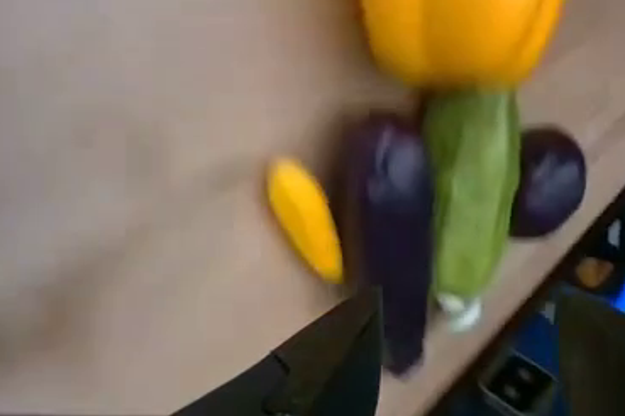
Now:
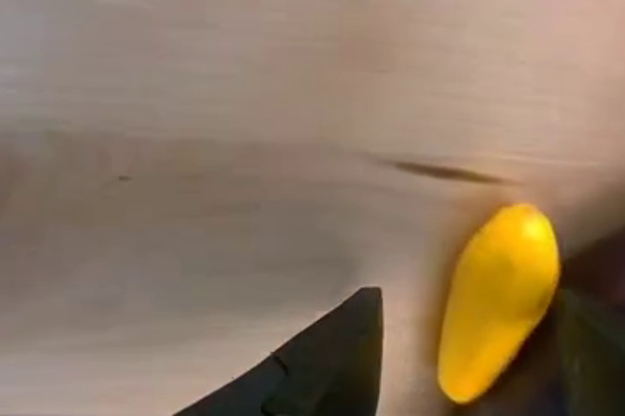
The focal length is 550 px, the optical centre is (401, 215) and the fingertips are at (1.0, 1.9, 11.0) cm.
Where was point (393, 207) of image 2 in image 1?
[217, 197]
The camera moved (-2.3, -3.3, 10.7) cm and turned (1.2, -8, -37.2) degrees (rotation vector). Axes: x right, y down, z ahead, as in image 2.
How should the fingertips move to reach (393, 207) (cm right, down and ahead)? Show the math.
Match in image 1: (217, 197)
Lens distortion: small
Without the rotation = (217, 197) rotated by (-1.2, 8, 37.2) degrees = (337, 128)
Shift in y = 128 - 207 = -79 px
Pixels from centre = 128 - 215 = -87 px
Depth = (focal length * move down - pixels from centre * move ahead) / shift = (550 * (-3.3) - (-87) * 10.7) / (-79) = (-1815 - (-930.9)) / (-79) = -884.1 / (-79) = 11.2 cm
Right of the camera = (x - centre x) * depth / focal length = (393 - 401) * 11.2 / 550 = -0.2 cm
Down from the camera = (y - centre y) * depth / focal length = (207 - 215) * 11.2 / 550 = -0.2 cm
From the fingertips = (right, down, depth) - fingertips = (-0.2, -0.2, 11.2) - (1.0, 1.9, 11.0) = (-1.2, -2.1, 0.2) cm
Between the fingers? no
